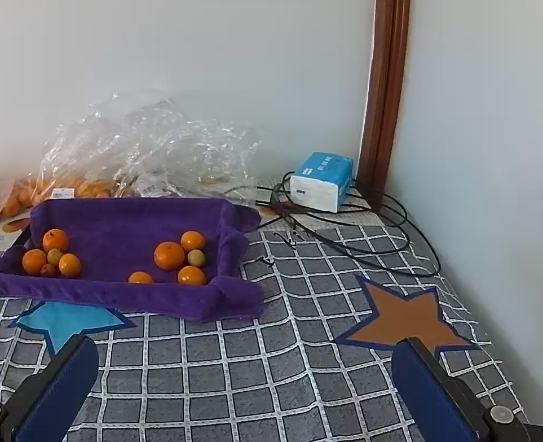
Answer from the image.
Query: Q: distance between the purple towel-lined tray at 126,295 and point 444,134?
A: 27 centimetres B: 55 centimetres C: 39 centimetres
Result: B
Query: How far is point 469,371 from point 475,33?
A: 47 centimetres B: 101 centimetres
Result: A
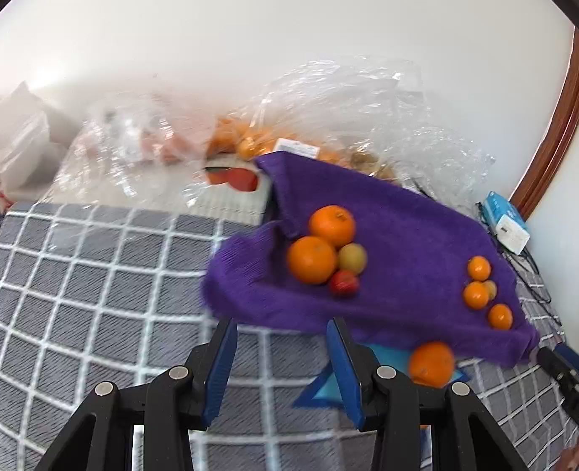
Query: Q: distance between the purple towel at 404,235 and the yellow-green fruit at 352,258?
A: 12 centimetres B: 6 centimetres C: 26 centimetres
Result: A
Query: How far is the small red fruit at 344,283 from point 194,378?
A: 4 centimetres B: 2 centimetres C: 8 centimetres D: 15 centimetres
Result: D
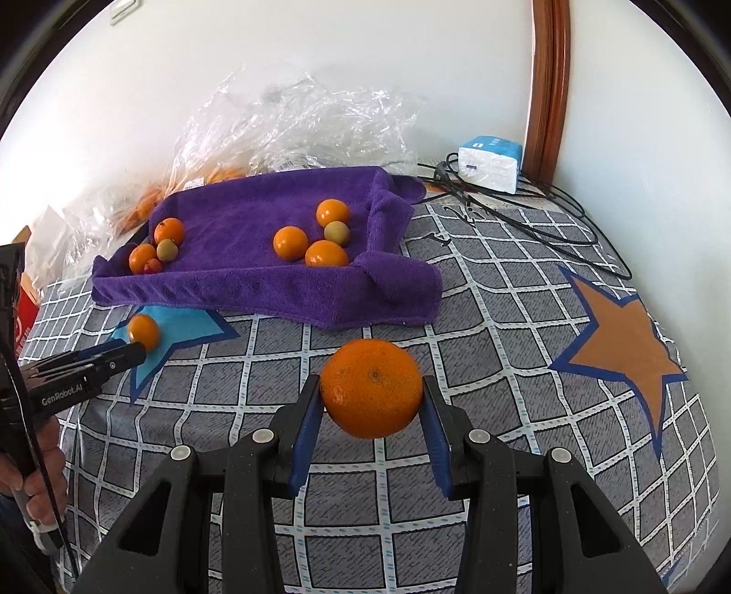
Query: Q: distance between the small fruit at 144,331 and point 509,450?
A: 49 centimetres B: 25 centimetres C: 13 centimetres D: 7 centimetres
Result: B
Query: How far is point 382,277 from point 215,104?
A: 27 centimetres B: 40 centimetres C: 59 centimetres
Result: B
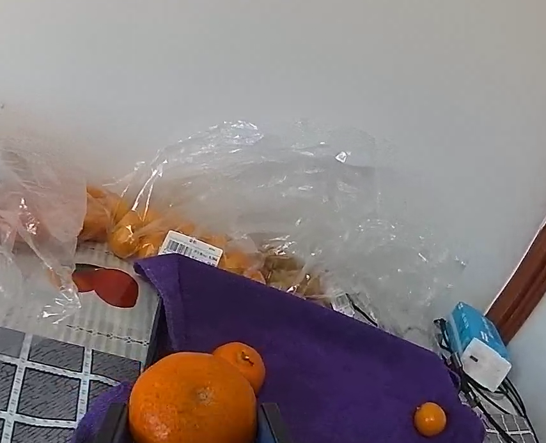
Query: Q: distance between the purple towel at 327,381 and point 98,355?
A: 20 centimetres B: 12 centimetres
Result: A
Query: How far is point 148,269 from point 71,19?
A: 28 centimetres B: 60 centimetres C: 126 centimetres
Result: A
